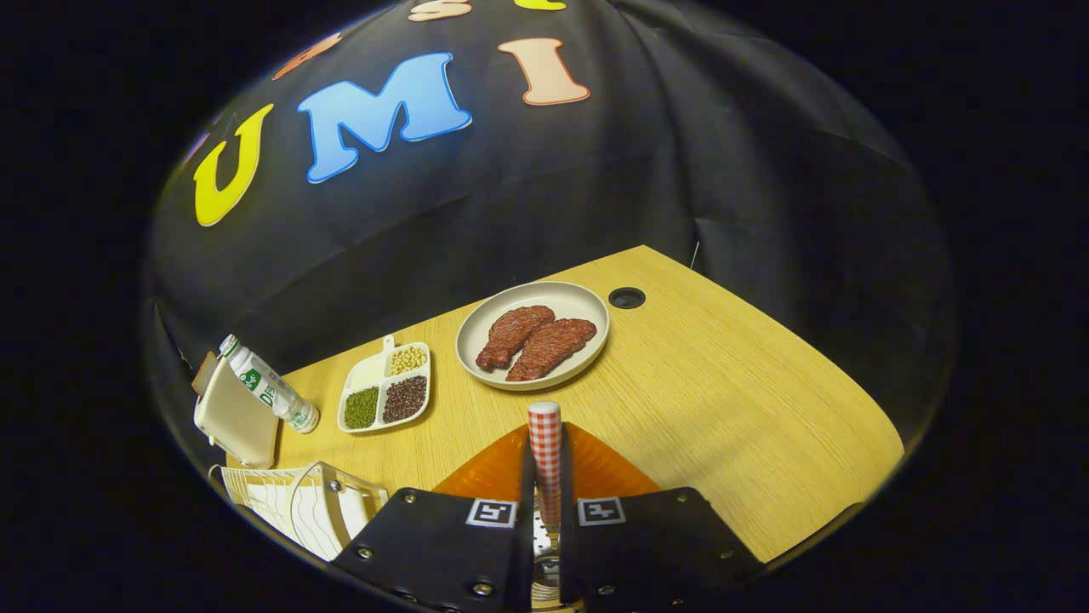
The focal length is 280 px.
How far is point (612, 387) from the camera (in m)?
0.267
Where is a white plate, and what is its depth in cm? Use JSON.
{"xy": [568, 299], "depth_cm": 39.1}
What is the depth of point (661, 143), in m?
0.544
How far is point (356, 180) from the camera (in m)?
0.382
